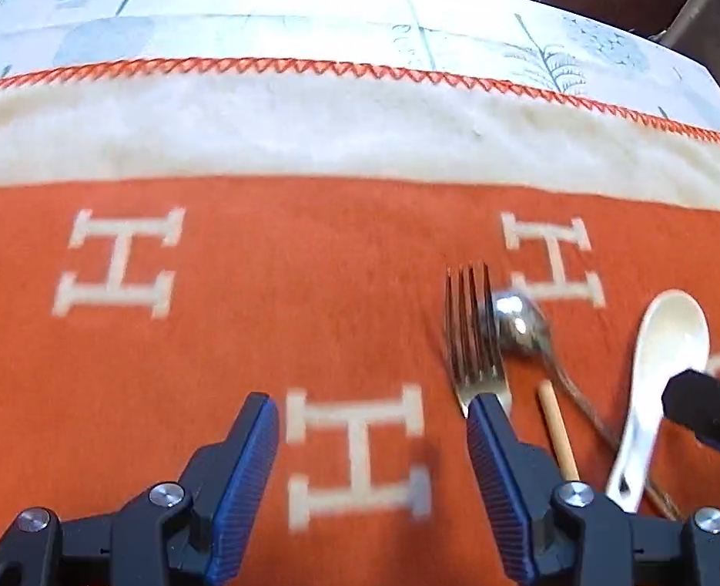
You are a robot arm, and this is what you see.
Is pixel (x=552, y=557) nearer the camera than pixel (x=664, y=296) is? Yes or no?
Yes.
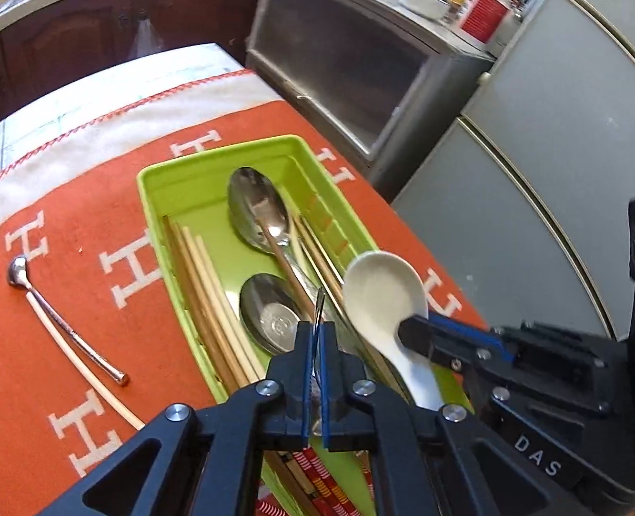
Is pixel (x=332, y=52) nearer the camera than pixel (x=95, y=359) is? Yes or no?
No.
